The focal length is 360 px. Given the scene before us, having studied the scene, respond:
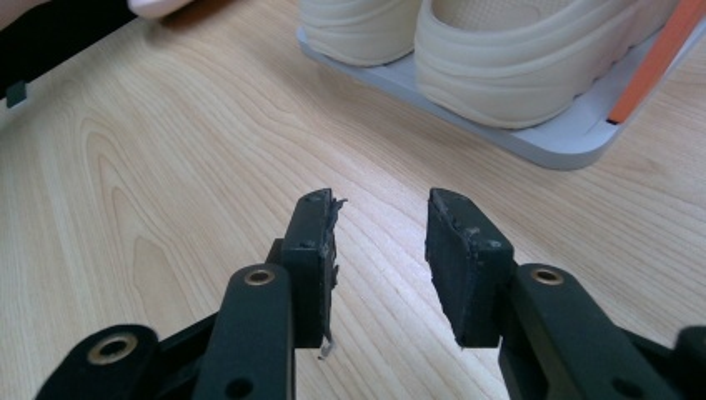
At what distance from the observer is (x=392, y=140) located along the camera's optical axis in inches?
8.68

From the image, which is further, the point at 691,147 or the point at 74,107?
the point at 74,107

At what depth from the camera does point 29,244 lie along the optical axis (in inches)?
9.93

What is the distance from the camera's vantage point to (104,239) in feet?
0.78

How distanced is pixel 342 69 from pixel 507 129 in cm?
13.3

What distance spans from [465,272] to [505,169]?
130 mm

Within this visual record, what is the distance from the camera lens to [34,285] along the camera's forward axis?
9.02 inches

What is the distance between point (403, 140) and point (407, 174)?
0.03 metres

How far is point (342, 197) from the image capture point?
20.6cm

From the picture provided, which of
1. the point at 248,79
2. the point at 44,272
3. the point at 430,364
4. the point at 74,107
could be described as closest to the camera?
the point at 430,364

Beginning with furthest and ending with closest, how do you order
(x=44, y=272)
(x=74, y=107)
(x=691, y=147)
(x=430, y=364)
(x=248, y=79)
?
(x=74, y=107)
(x=248, y=79)
(x=44, y=272)
(x=691, y=147)
(x=430, y=364)

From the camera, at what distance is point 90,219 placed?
25.1 centimetres

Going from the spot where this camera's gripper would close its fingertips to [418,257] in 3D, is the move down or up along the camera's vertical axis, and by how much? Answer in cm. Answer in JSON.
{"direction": "down", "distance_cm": 2.1}

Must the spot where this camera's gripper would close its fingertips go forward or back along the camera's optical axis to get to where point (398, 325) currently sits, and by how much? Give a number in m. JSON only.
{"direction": "forward", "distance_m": 0.047}

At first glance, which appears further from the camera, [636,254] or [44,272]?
[44,272]

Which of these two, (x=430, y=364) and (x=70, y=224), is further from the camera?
(x=70, y=224)

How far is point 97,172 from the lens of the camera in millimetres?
278

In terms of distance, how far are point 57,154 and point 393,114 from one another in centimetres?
28.9

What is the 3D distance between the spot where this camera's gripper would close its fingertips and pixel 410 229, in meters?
0.07

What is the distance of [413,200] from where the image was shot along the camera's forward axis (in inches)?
7.61

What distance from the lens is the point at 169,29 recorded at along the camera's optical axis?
387mm

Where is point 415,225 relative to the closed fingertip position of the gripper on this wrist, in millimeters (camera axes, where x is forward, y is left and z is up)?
(72, -23, -7)

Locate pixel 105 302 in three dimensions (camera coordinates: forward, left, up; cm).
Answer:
(20.8, 14.3, -6.0)

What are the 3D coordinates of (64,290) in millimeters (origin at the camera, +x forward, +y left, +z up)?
(221, 177, -56)

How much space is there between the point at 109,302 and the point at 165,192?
0.08 m

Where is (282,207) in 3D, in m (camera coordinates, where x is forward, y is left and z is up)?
(0.213, 0.041, -0.005)

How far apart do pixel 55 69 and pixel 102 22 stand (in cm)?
8.3
